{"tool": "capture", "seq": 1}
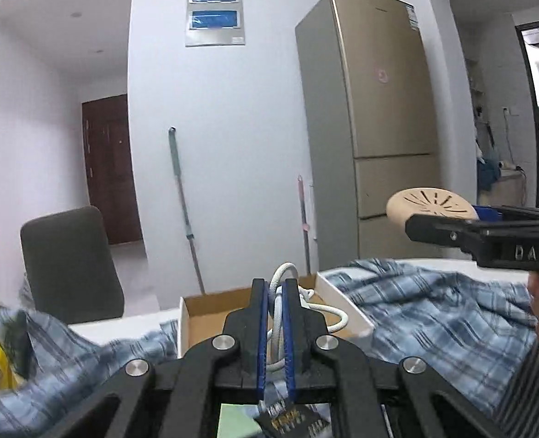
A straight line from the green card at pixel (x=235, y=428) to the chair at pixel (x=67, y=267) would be 94.9 centimetres long.
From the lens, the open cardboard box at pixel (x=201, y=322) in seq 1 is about 43.2 centimetres away.
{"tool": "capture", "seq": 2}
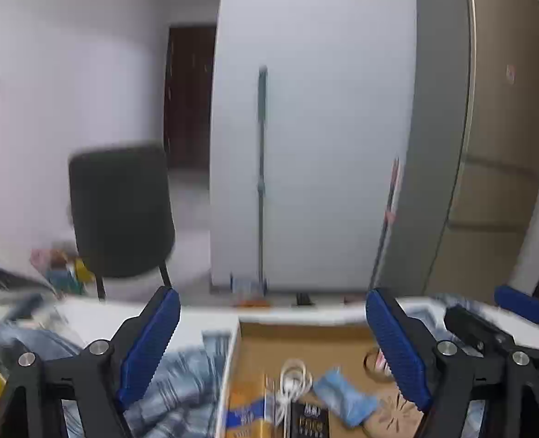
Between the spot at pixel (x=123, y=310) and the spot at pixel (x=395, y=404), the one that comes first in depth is the spot at pixel (x=395, y=404).
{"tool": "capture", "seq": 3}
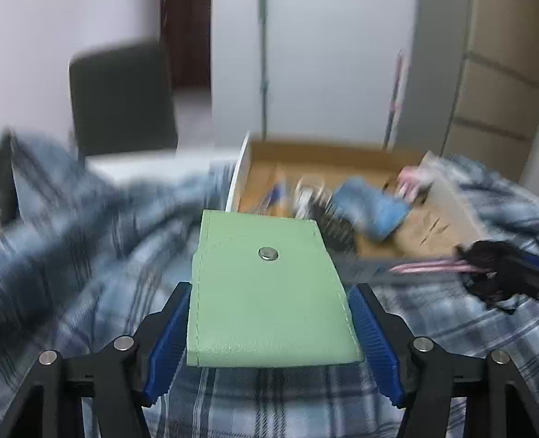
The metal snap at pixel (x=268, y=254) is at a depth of 14.0 centimetres.
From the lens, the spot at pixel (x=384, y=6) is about 95.6 centimetres away.
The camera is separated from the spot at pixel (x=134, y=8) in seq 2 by 216.7 centimetres.
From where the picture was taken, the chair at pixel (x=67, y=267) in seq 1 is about 83.5 centimetres away.
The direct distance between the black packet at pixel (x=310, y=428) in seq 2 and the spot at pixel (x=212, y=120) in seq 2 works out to 124.3 centimetres.
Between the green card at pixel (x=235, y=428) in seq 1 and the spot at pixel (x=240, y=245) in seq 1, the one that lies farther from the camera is the spot at pixel (x=240, y=245) in seq 1.
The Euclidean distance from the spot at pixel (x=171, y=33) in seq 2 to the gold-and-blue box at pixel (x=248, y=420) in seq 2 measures 431.4 centimetres.
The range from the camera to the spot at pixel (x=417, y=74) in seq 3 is 105.3 centimetres.
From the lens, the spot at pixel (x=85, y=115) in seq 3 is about 76.0 centimetres away.
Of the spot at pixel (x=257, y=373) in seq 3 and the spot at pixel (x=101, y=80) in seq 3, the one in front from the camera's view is the spot at pixel (x=257, y=373) in seq 3.
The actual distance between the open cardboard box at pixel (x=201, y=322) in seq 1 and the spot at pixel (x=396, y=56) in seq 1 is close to 129.6 centimetres.
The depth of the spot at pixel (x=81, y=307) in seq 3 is 15.5 centimetres.
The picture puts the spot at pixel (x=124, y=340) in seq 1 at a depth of 32.2 centimetres.
